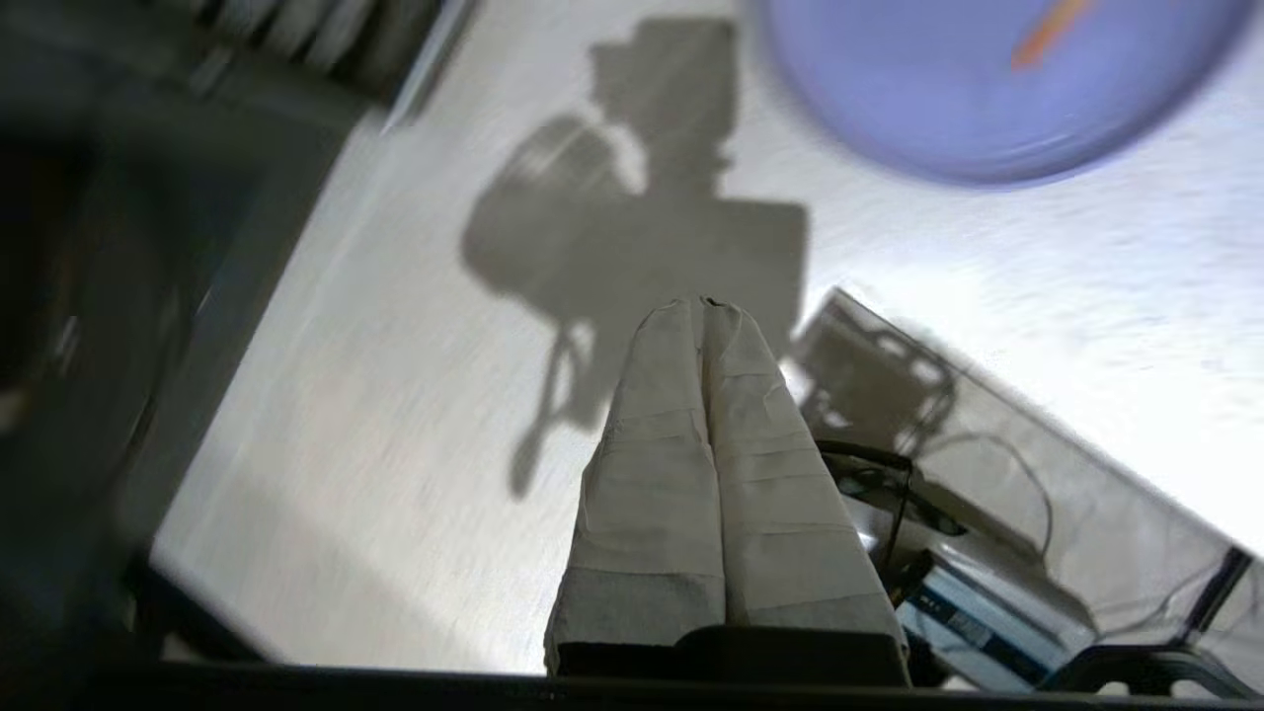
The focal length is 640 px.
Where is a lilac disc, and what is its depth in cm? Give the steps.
Location: (910, 85)
Opposite edges: (802, 93), (1191, 93)
Apparent size = 1191 - 802 = 389 px
Actual size ~ 15.7 cm
Depth = focal length * actual size / apparent size = 640 * 15.7 / 389 = 25.8 cm
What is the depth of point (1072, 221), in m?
0.286
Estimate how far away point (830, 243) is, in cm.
30.0
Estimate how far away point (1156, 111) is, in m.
0.261
